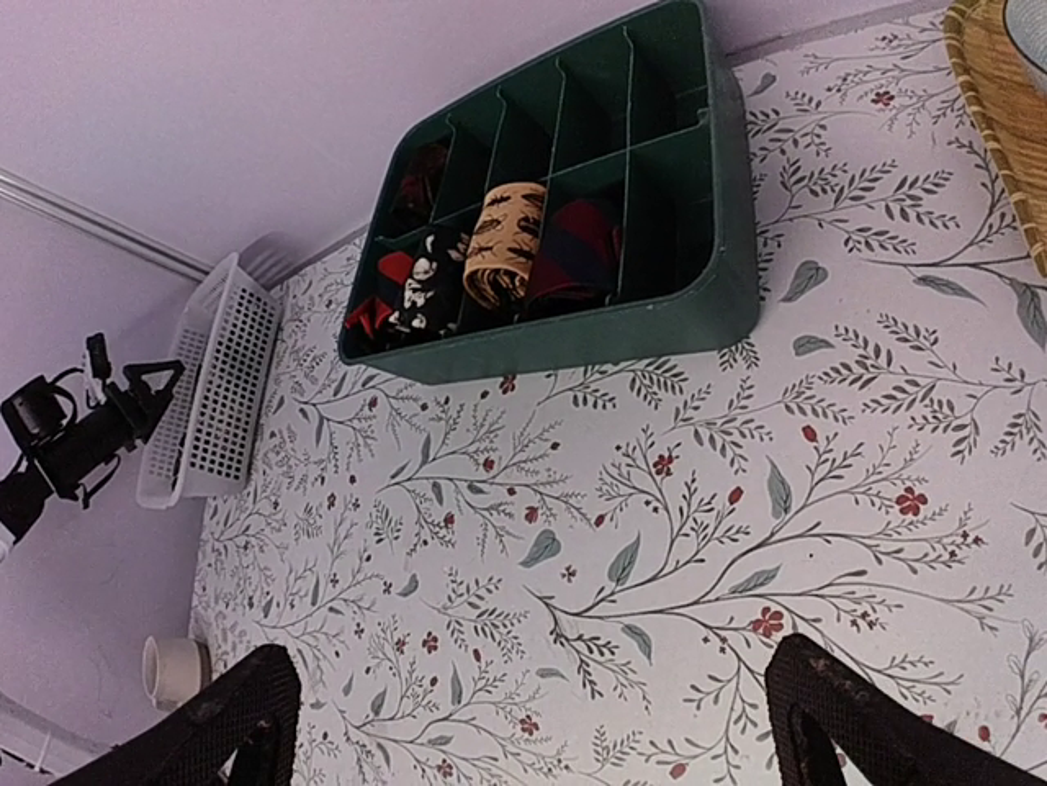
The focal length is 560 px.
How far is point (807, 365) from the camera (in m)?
0.268
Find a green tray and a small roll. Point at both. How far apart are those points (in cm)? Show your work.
Green tray: at (630, 113), depth ≈ 31.2 cm
Small roll: at (503, 249), depth ≈ 32.5 cm
Gap in the image plane ≈ 11.7 cm
Depth gap = 32.5 − 31.2 = 1.3 cm
Straight-line distance = √(gap in the image plane² + depth gap²) = √(11.7² + 1.3²) = 11.8 cm
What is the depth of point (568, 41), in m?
0.356
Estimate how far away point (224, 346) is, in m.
0.638
